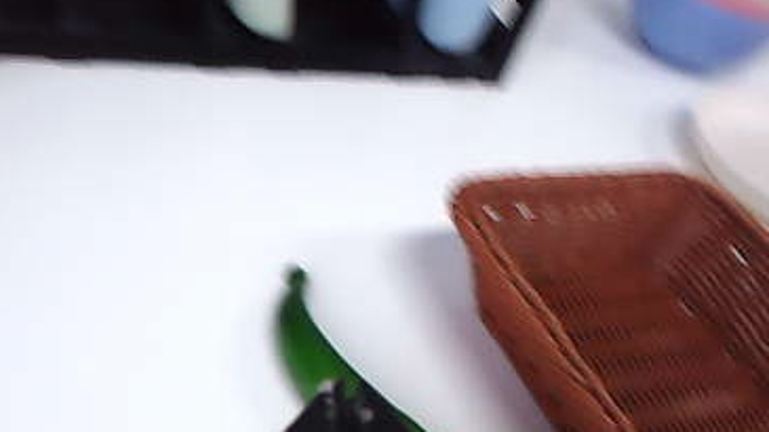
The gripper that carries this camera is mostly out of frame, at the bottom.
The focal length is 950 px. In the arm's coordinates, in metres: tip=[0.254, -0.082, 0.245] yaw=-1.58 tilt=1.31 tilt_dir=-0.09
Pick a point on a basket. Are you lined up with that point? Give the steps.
Basket: at (732, 388)
Going straight down, the gripper lands: below the picture
Offset right in the picture ≈ 0.266 m
Offset up in the picture ≈ 0.261 m
Picture right, in the arm's axes = (cos(yaw), sin(yaw)) = (cos(-1.58), sin(-1.58)) = (-0.009, -1.000)
Picture up, in the arm's axes = (-sin(yaw), cos(yaw)) = (1.000, -0.009)
Move = offset right × picture right + offset up × picture up = 0.266 × (-0.009, -1.000) + 0.261 × (1.000, -0.009) = (0.259, -0.268) m
Goal = tip + move = (0.254, -0.082) + (0.259, -0.268) = (0.513, -0.350) m
Length of the move = √(0.259² + (-0.268)²) = 0.373 m
Lined up (within 0.02 m)? 0.373 ≥ 0.02, so no
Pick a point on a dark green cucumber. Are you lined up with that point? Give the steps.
Dark green cucumber: at (321, 348)
Going straight down, the gripper lands: below the picture
Offset right in the picture ≈ 0.043 m
Offset up in the picture ≈ 0.220 m
Picture right, in the arm's axes = (cos(yaw), sin(yaw)) = (cos(-1.58), sin(-1.58)) = (-0.009, -1.000)
Picture up, in the arm's axes = (-sin(yaw), cos(yaw)) = (1.000, -0.009)
Move = offset right × picture right + offset up × picture up = 0.043 × (-0.009, -1.000) + 0.220 × (1.000, -0.009) = (0.220, -0.045) m
Goal = tip + move = (0.254, -0.082) + (0.220, -0.045) = (0.474, -0.127) m
Length of the move = √(0.220² + (-0.045)²) = 0.225 m
Lined up (within 0.02 m)? 0.225 ≥ 0.02, so no
